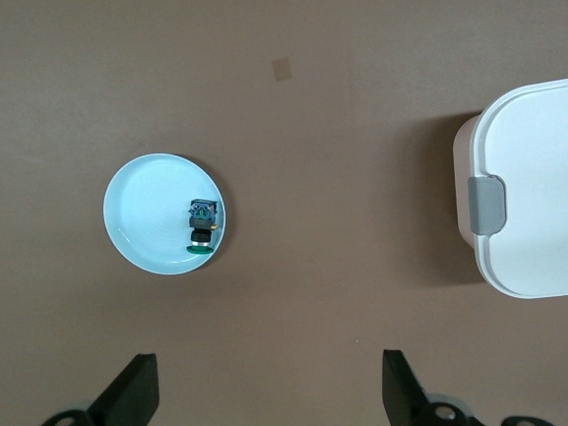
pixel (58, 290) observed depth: 63 cm
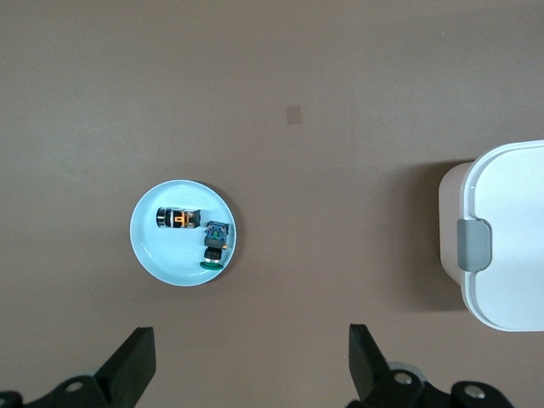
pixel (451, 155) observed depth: 53 cm
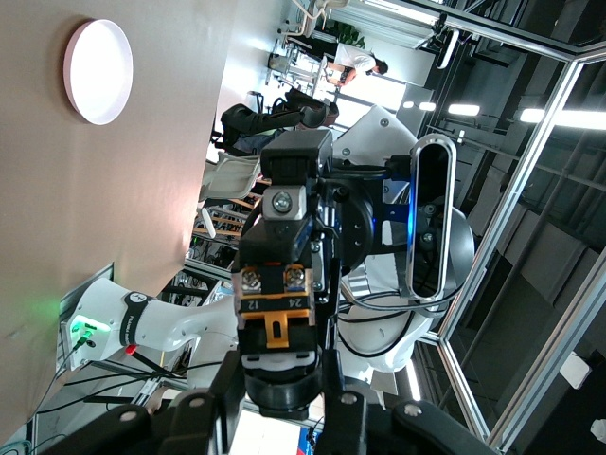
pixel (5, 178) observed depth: 54 cm
